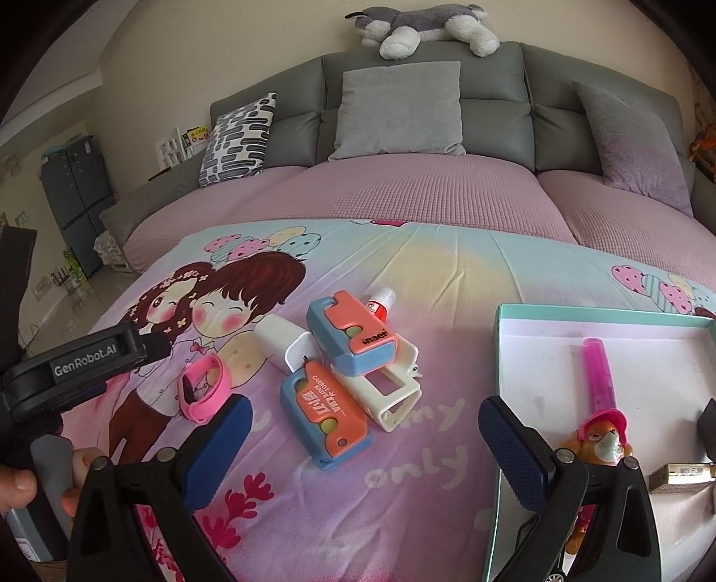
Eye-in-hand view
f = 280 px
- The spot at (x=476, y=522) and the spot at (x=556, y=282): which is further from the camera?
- the spot at (x=556, y=282)
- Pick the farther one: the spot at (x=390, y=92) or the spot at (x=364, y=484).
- the spot at (x=390, y=92)
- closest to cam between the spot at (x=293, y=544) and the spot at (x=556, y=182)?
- the spot at (x=293, y=544)
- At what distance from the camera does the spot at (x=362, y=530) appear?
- 11.6cm
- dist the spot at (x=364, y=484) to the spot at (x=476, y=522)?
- 6.9cm
